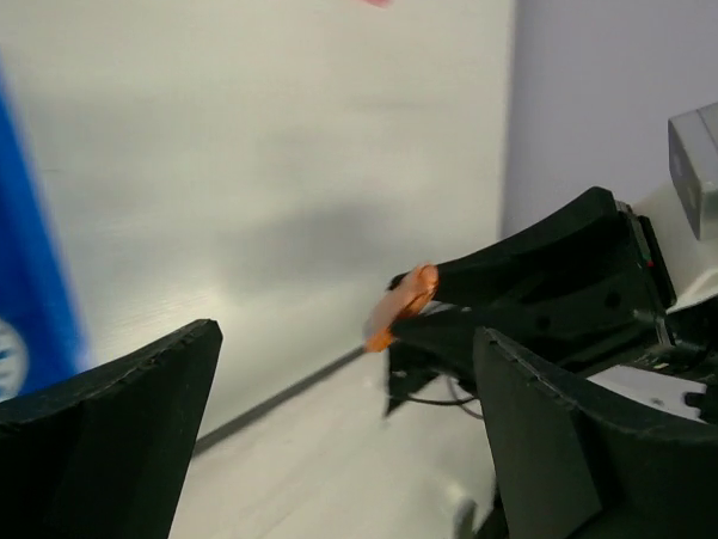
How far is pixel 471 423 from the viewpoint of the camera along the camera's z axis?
35.26 inches

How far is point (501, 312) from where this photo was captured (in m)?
0.227

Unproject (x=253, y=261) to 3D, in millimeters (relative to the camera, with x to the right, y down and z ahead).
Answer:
(-94, -7, 423)

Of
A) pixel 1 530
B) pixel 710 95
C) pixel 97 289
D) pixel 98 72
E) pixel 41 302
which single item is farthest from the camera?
pixel 710 95

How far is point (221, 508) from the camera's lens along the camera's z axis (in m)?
0.439

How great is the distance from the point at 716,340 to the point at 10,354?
13.80 inches

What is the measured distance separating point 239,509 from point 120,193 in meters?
0.324

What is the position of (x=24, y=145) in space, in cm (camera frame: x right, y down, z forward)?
(-19.7, -7.3, 27.7)

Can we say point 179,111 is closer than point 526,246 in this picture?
No

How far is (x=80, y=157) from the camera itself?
300 mm

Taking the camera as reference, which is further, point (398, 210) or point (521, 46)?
point (521, 46)

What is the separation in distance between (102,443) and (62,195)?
0.872 ft

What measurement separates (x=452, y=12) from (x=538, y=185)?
0.336m

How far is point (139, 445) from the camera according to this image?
0.324 ft

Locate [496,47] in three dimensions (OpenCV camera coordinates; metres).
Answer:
(0.206, -0.333, 0.705)

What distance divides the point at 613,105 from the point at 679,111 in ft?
0.283

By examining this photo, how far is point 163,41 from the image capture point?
12.92 inches

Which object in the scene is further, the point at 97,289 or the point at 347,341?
the point at 347,341

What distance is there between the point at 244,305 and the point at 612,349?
1.009 ft

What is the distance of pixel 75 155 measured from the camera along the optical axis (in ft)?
0.980

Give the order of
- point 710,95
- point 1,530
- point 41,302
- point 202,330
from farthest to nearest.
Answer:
point 710,95, point 41,302, point 202,330, point 1,530

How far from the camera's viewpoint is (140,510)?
0.099 meters

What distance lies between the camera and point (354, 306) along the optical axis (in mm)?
549
